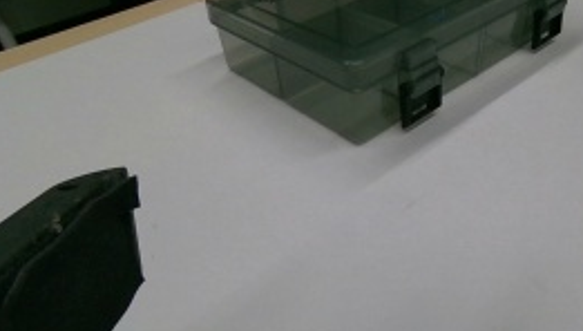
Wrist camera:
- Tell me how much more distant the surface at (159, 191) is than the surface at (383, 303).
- Around 0.068 m.
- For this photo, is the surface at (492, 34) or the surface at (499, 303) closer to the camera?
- The surface at (499, 303).
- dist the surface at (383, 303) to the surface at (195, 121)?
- Around 0.162 m.
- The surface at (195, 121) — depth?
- Around 0.286 m.
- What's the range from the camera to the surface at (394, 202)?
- Around 0.211 m.
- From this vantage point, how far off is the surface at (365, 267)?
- Around 0.186 m.
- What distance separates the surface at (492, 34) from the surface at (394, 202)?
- Around 0.132 m.
